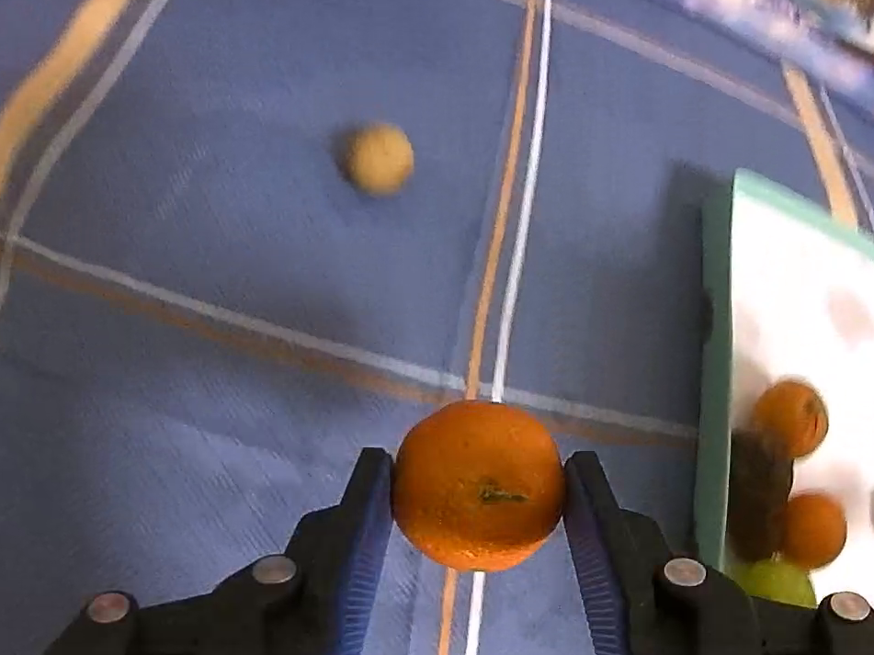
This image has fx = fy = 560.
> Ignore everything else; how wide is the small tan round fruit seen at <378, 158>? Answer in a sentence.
To grasp the small tan round fruit seen at <378, 158>, the gripper must open about 0.025 m.
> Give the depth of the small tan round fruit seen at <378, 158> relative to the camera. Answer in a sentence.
The small tan round fruit seen at <378, 158> lies at roughly 0.199 m from the camera.
